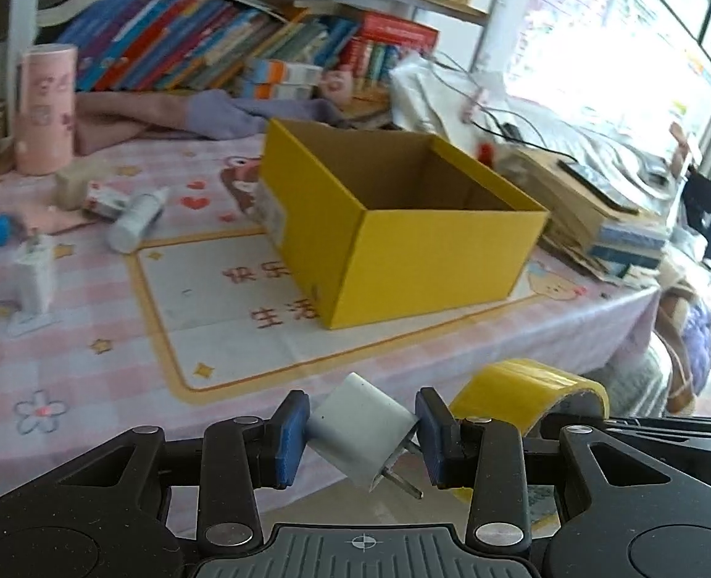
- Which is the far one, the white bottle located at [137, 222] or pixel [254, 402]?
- the white bottle located at [137, 222]
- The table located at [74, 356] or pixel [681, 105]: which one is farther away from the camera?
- pixel [681, 105]
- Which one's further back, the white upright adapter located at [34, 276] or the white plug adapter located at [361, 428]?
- the white upright adapter
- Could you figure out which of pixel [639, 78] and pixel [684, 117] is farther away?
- pixel [684, 117]
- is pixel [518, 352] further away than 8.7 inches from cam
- yes
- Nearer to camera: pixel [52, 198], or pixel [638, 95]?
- pixel [52, 198]
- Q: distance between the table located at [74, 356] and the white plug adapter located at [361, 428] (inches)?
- 10.5 inches
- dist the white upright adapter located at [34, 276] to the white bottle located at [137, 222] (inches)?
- 5.0 inches
